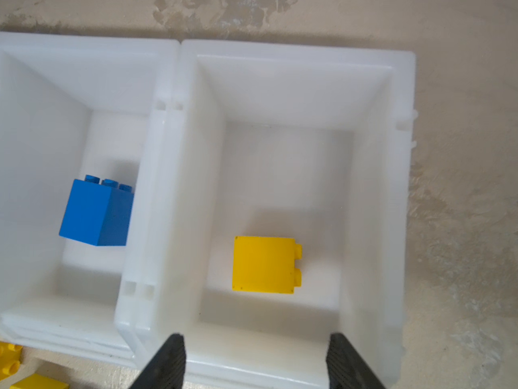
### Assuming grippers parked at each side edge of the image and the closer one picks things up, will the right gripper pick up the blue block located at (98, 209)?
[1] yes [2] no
2

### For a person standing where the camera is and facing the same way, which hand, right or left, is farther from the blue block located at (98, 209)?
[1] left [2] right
2

